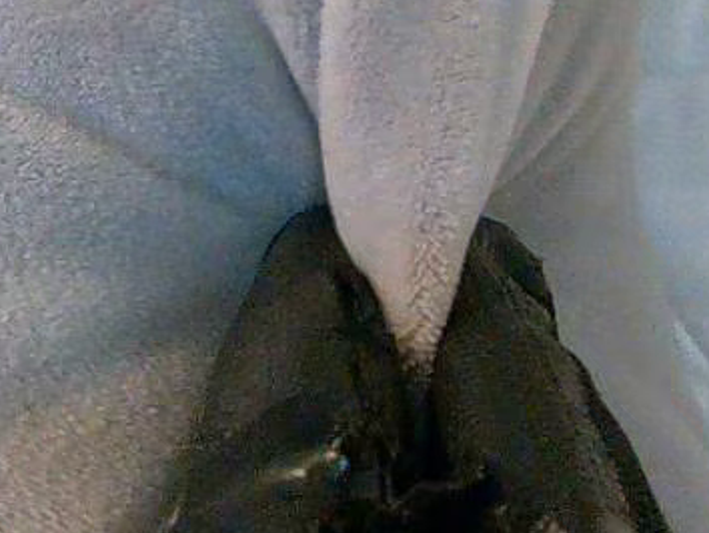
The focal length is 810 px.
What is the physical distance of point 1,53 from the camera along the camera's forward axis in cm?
7.9

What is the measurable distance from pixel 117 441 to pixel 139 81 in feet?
0.119

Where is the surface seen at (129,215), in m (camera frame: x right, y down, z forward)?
(-0.024, -0.005, 0.084)

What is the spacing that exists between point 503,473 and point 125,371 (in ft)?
0.132

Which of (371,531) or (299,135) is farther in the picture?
(299,135)

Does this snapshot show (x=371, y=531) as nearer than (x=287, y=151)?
Yes

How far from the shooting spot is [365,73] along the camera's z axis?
2.78 inches

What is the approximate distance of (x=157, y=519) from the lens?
8.0 centimetres

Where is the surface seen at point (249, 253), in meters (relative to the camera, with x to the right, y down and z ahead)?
(-0.012, -0.002, 0.090)

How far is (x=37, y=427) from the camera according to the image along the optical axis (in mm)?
79

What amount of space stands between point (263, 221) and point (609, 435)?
42 mm

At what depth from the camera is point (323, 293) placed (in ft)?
0.234

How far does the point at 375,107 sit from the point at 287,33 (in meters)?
0.014

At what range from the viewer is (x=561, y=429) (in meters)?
0.066

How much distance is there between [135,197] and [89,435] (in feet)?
0.079

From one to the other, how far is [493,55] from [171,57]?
33 millimetres

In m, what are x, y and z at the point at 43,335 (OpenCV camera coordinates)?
(-0.031, 0.007, 0.080)

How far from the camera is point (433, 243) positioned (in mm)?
73

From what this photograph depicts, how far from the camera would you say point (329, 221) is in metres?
0.083

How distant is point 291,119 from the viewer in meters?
0.083
